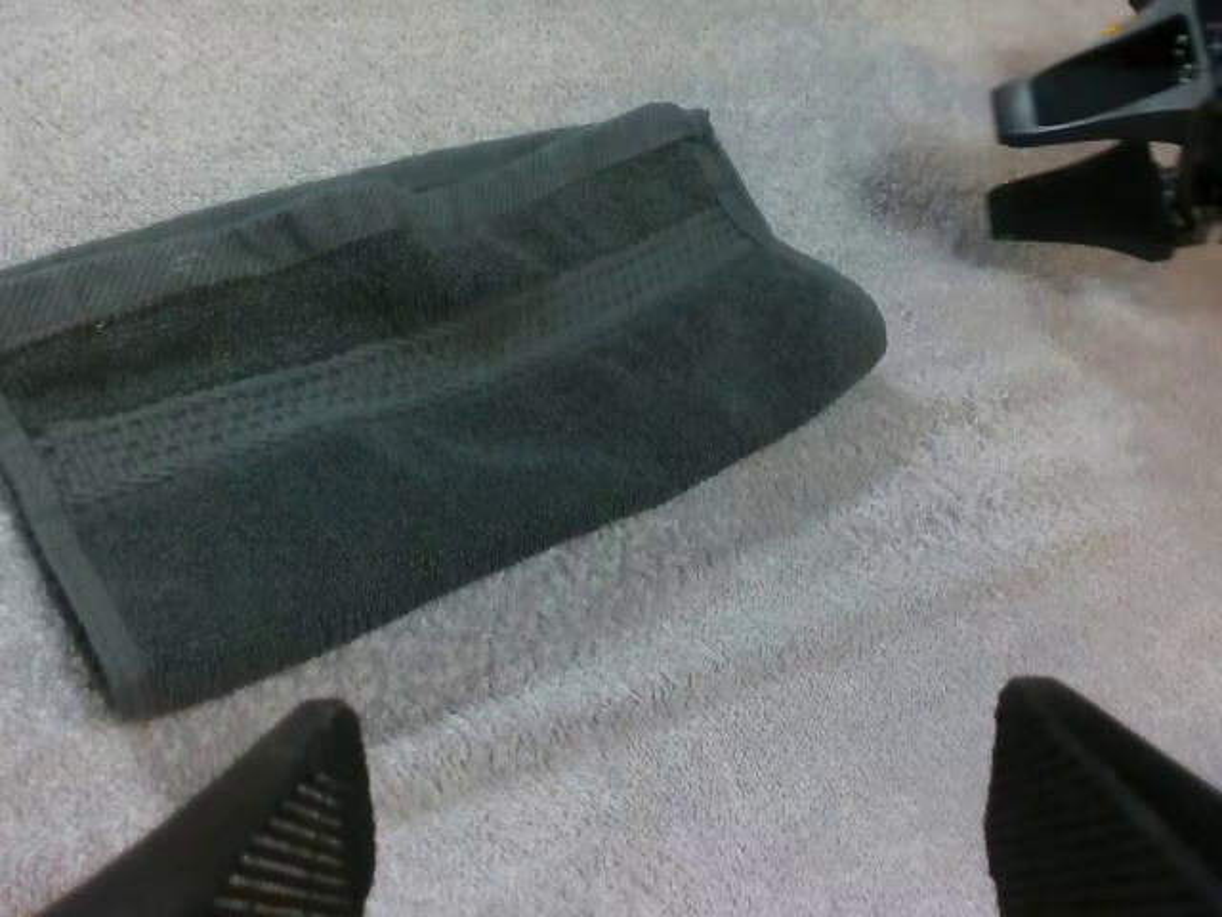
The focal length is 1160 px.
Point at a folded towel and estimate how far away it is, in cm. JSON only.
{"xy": [421, 363], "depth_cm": 37.5}
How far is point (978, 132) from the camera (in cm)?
55.2
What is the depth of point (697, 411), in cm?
39.8
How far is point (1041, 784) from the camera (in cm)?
9.2
